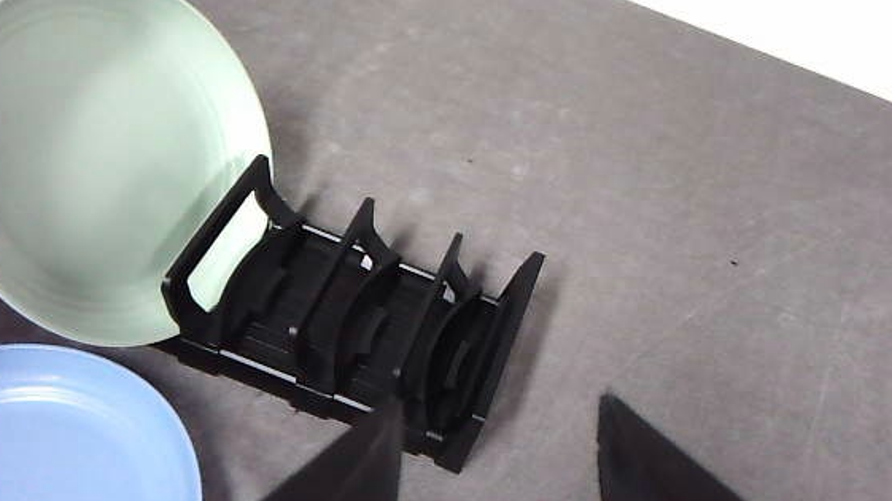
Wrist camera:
Would advancing the gripper 10cm along its pointing direction leave the fingertips short of the point level with the blue plate seen at (88, 490)?
Answer:
yep
The dish rack seen at (310, 337) is fixed in place; which horizontal direction should the blue plate seen at (88, 490) be shifted to reach it?
Answer:
right
With respect to the picture, does the blue plate seen at (88, 490) head down or up to reach the dish rack seen at (310, 337)?
Answer:
up
Relative to the green plate seen at (123, 120), is the dish rack seen at (310, 337) on the left or the right in the image?
Answer:
right
